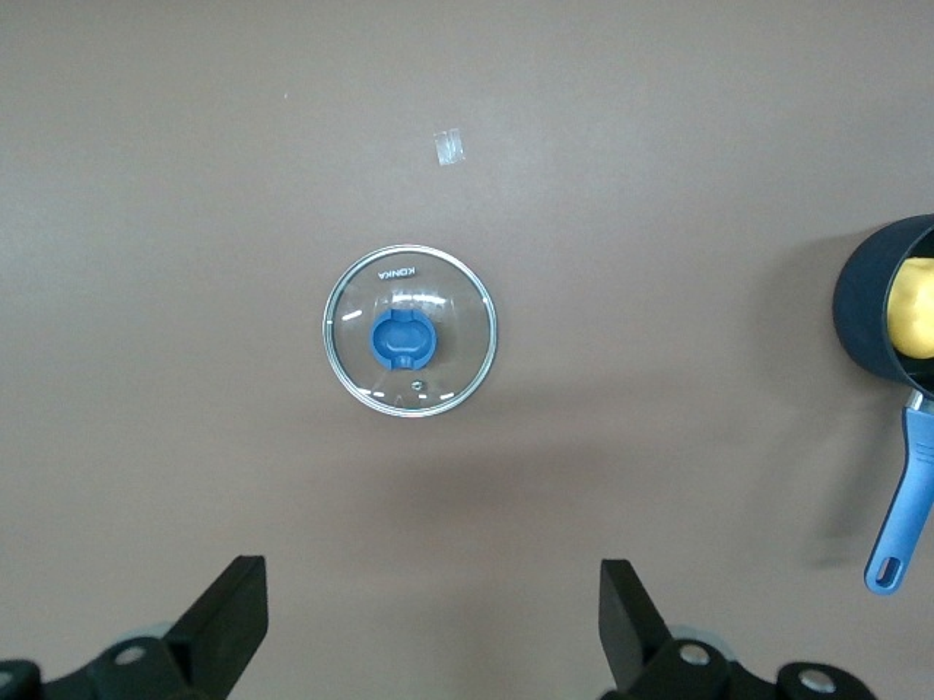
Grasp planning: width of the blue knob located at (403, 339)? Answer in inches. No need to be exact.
Approximately 2in
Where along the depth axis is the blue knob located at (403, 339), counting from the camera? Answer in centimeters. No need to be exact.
Approximately 51cm
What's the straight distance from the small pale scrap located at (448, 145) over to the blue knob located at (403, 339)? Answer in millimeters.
Approximately 189mm
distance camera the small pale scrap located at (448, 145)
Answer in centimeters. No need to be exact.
Approximately 53cm
